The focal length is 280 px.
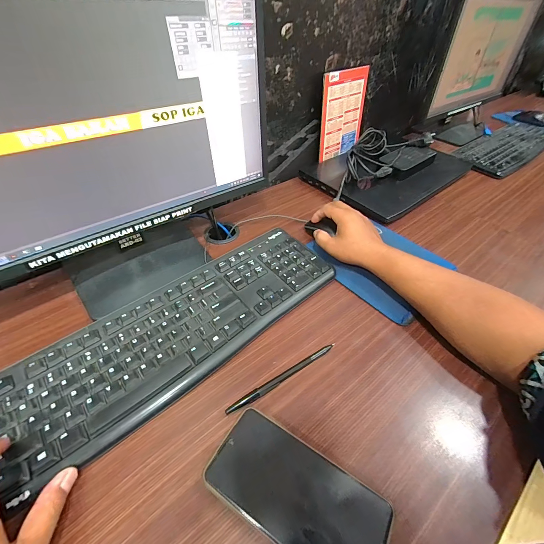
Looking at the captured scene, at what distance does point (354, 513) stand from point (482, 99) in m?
1.18

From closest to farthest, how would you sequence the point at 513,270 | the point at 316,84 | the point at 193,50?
the point at 193,50
the point at 513,270
the point at 316,84

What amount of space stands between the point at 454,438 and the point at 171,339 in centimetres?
34.0

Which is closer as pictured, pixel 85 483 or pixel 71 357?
pixel 85 483

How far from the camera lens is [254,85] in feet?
1.35

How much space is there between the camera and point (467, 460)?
0.28 m

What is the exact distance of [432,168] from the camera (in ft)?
2.06

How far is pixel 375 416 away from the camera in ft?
1.04

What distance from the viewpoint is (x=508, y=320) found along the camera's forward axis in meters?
0.31

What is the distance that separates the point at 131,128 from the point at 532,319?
0.52 m

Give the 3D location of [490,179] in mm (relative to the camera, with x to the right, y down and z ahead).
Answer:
(547, -232, 664)

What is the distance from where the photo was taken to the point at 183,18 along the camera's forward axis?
321 millimetres

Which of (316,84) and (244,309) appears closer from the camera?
(244,309)

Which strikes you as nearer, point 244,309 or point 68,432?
point 68,432

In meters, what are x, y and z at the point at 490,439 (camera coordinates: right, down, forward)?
(0.234, 0.178, 0.297)

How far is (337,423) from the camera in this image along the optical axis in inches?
12.41

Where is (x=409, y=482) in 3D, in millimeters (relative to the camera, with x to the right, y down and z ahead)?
(134, 203, 277)

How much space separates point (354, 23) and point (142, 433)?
0.80 metres

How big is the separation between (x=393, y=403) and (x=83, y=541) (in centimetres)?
31.5

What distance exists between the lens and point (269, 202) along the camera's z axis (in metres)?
0.63

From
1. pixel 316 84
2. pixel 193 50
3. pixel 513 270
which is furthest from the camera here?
pixel 316 84

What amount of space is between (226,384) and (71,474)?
0.503ft

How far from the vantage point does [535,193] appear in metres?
0.64
